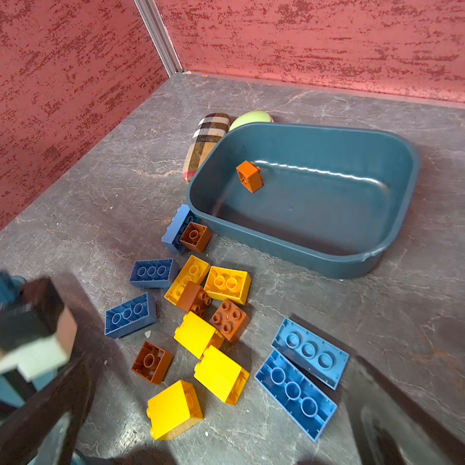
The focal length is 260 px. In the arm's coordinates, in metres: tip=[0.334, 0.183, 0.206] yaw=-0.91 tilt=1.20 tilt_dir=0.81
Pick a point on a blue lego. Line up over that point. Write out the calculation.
Blue lego: at (301, 399)
Going straight down, the gripper lands at: (285, 424)
Offset right in the image ~ 0.019 m
Offset up in the image ~ 0.016 m
Image right, in the arm's axes = (cos(yaw), sin(yaw)) = (cos(-0.91), sin(-0.91)) = (0.614, -0.790)
Image up, in the arm's axes = (-sin(yaw), cos(yaw)) = (0.790, 0.614)
Move = offset right * image right + offset up * image up = 0.019 * (0.614, -0.790) + 0.016 * (0.790, 0.614) = (0.024, -0.005) m
Goal = tip + move = (0.334, 0.183) + (0.024, -0.005) = (0.358, 0.178) m
Length of the move = sqrt(0.024**2 + (-0.005)**2) = 0.025 m
Already lined up (within 0.02 m)? 0.025 >= 0.02, so no
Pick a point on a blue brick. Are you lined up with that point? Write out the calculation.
Blue brick: at (131, 315)
Going straight down, the gripper lands at: (285, 424)
Offset right in the image ~ -0.171 m
Offset up in the image ~ 0.110 m
Image right, in the arm's axes = (cos(yaw), sin(yaw)) = (cos(-0.91), sin(-0.91)) = (0.614, -0.790)
Image up, in the arm's axes = (-sin(yaw), cos(yaw)) = (0.790, 0.614)
Move = offset right * image right + offset up * image up = -0.171 * (0.614, -0.790) + 0.110 * (0.790, 0.614) = (-0.018, 0.203) m
Goal = tip + move = (0.334, 0.183) + (-0.018, 0.203) = (0.316, 0.386) m
Length of the move = sqrt((-0.018)**2 + 0.203**2) = 0.204 m
Lined up (within 0.02 m)? 0.204 >= 0.02, so no
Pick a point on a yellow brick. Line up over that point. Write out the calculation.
Yellow brick: at (175, 414)
Going straight down, the gripper lands at: (285, 424)
Offset right in the image ~ -0.094 m
Offset up in the image ~ 0.009 m
Image right, in the arm's axes = (cos(yaw), sin(yaw)) = (cos(-0.91), sin(-0.91)) = (0.614, -0.790)
Image up, in the arm's axes = (-sin(yaw), cos(yaw)) = (0.790, 0.614)
Move = offset right * image right + offset up * image up = -0.094 * (0.614, -0.790) + 0.009 * (0.790, 0.614) = (-0.051, 0.080) m
Goal = tip + move = (0.334, 0.183) + (-0.051, 0.080) = (0.283, 0.263) m
Length of the move = sqrt((-0.051)**2 + 0.080**2) = 0.095 m
Already lined up (within 0.02 m)? 0.095 >= 0.02, so no
